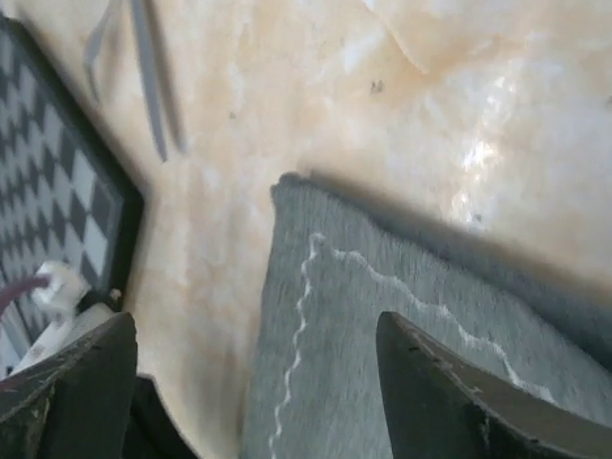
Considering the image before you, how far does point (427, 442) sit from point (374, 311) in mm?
129

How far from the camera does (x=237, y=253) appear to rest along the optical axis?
1.033 ft

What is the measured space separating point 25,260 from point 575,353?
1.846 ft

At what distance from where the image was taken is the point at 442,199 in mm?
210

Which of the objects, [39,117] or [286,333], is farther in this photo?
[39,117]

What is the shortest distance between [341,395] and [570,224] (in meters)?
0.127

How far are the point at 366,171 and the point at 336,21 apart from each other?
0.207 feet

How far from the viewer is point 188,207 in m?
0.350

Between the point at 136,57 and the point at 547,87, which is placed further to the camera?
the point at 136,57

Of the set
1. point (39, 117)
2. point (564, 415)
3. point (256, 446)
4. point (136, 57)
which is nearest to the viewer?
point (564, 415)

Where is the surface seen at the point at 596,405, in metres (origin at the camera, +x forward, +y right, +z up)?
(0.160, 0.081, -0.049)

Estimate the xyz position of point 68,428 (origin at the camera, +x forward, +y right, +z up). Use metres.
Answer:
(0.093, -0.040, -0.034)

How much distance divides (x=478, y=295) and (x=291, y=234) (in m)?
0.097

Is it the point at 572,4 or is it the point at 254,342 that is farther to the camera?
the point at 254,342

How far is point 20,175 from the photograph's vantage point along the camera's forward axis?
0.551 m

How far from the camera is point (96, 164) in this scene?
402mm

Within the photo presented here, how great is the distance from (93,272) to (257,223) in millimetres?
197

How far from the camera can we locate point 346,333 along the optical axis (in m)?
0.247

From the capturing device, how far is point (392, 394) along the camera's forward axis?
5.15 inches

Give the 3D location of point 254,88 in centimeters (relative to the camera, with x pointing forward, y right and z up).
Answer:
(28.5, -2.6, 7.0)

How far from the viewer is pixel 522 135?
7.27 inches

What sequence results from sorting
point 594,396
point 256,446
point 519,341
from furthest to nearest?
point 256,446 → point 519,341 → point 594,396

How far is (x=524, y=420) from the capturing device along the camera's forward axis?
8.1 cm
